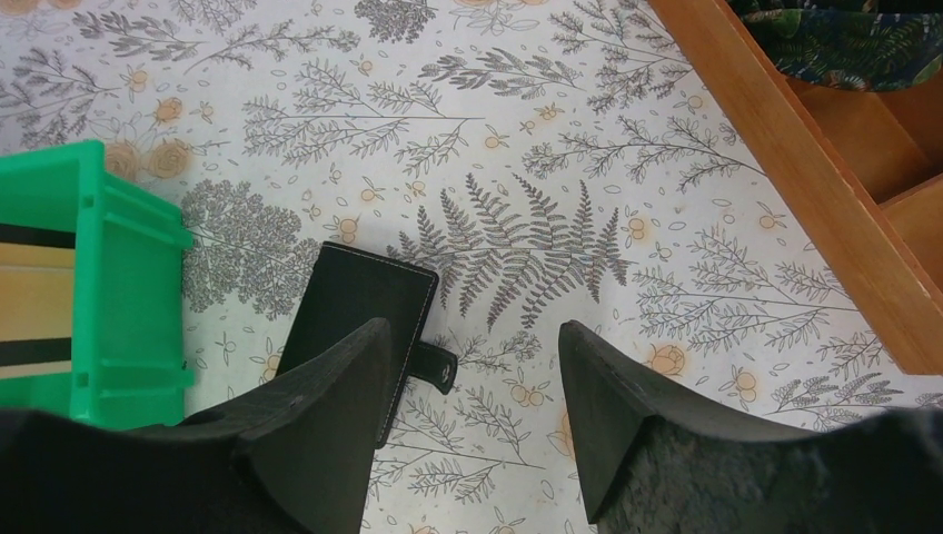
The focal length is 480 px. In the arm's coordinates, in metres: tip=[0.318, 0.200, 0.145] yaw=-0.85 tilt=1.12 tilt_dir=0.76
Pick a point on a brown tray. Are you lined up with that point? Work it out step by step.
Brown tray: pixel (879, 210)
Where the gripper would land, going straight down: (497, 359)
Gap right in the picture ≈ 0.195 m
Gap up in the picture ≈ 0.068 m
Picture right, in the arm's axes = (cos(yaw), sin(yaw)) = (cos(-0.85), sin(-0.85)) = (0.660, -0.751)
Picture up, in the arm's axes = (-sin(yaw), cos(yaw)) = (0.751, 0.660)
Move = gap right × picture right + gap up × picture up = 0.195 × (0.660, -0.751) + 0.068 × (0.751, 0.660) = (0.180, -0.102) m
Target = tip + move = (0.318, 0.200) + (0.180, -0.102) = (0.498, 0.098) m
Length of the move = √(0.180² + (-0.102)²) = 0.207 m
Lined up (within 0.02 m)? 0.207 ≥ 0.02, so no
